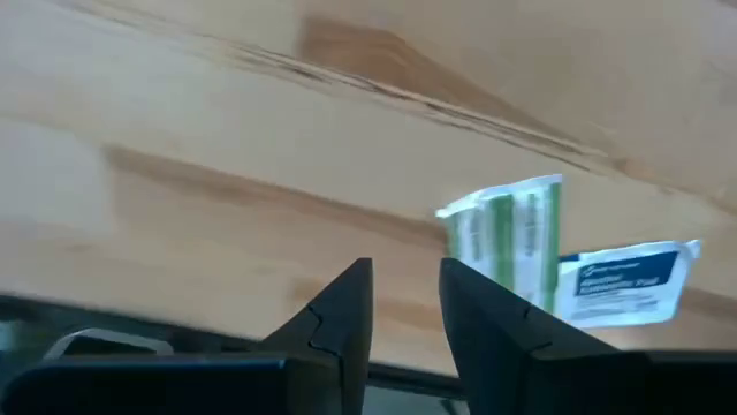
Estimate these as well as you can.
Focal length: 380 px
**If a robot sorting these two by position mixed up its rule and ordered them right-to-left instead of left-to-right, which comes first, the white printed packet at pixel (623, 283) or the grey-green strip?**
the white printed packet

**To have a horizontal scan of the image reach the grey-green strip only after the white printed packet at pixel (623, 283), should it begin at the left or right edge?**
right

